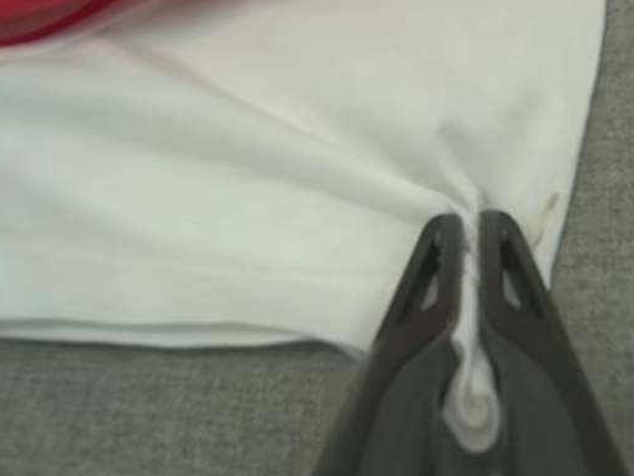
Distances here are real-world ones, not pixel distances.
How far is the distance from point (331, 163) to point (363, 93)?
0.01 metres

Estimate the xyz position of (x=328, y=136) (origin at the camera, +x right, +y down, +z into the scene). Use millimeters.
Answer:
(2, -17, 105)

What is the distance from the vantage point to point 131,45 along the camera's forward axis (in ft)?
0.41

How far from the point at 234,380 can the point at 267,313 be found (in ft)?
0.04

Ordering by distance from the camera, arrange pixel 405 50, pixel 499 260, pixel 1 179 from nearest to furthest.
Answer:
pixel 499 260, pixel 405 50, pixel 1 179

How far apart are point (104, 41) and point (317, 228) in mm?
60

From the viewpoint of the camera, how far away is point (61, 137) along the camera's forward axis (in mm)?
124

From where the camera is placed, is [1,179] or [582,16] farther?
[1,179]

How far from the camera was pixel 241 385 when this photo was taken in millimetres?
100

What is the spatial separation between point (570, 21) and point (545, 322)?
0.05 metres

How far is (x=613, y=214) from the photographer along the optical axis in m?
0.08

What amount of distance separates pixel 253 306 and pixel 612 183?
0.06m

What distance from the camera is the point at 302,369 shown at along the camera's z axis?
0.10 meters

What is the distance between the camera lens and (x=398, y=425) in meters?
0.07

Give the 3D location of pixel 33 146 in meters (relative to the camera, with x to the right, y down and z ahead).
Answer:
(-0.052, -0.018, 0.126)

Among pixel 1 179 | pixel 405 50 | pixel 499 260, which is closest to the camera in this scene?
pixel 499 260

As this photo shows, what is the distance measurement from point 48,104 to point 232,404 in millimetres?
68

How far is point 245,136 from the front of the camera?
0.11 m

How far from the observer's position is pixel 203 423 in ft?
0.33

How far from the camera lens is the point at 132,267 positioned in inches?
4.46

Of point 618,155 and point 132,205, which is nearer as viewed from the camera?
point 618,155

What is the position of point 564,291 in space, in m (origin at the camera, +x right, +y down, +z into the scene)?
(0.035, 0.008, 0.082)
